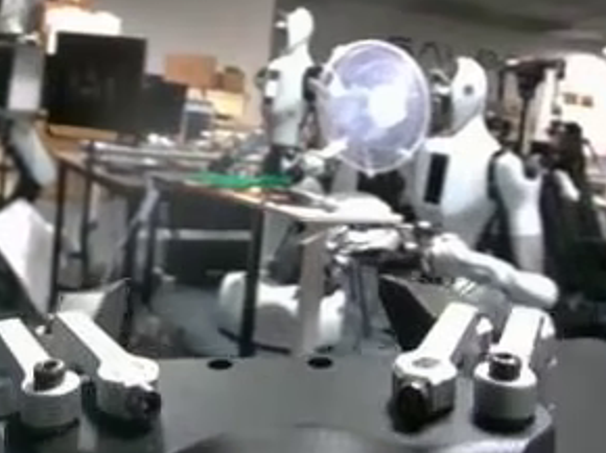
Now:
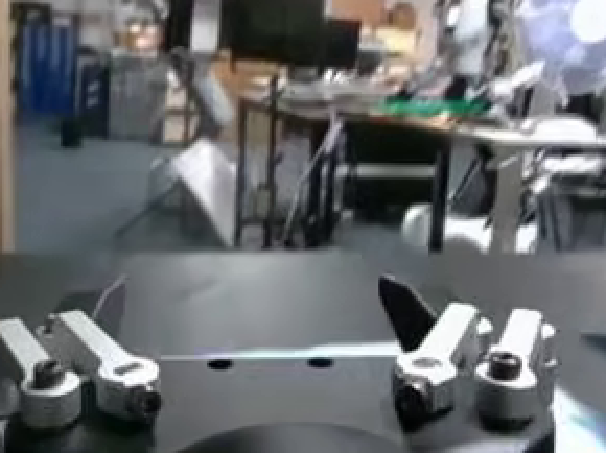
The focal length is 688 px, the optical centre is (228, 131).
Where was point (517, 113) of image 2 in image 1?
[323, 188]
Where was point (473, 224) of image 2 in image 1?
[285, 291]
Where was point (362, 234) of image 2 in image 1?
[181, 299]
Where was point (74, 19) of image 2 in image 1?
out of view
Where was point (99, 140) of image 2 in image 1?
out of view
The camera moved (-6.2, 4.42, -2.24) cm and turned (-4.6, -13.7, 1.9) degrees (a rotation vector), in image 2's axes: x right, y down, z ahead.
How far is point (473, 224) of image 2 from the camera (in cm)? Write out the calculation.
Match in image 1: (285, 291)
Lens distortion: small
With the camera's turn undone = (285, 291) rotated by (4.6, 13.7, -1.9) degrees = (460, 235)
Shift in x = 460 - 473 = -13 px
Pixels from centre = 460 - 228 = 232 px
Depth = (focal length · move right - pixels from centre · move ahead) / shift = (688 · (-6.2) - 232 · (-2.24)) / (-13) = (-4265.6 - (-519.68)) / (-13) = -3745.92 / (-13) = 288.1 cm
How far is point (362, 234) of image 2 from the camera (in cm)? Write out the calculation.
Match in image 1: (181, 299)
Lens distortion: small
With the camera's turn undone = (181, 299) rotated by (4.6, 13.7, -1.9) degrees = (351, 242)
Shift in x = 351 - 362 = -11 px
Pixels from centre = 351 - 228 = 123 px
Depth = (focal length · move right - pixels from centre · move ahead) / shift = (688 · (-6.2) - 123 · (-2.24)) / (-11) = (-4265.6 - (-275.52)) / (-11) = -3990.08 / (-11) = 362.7 cm
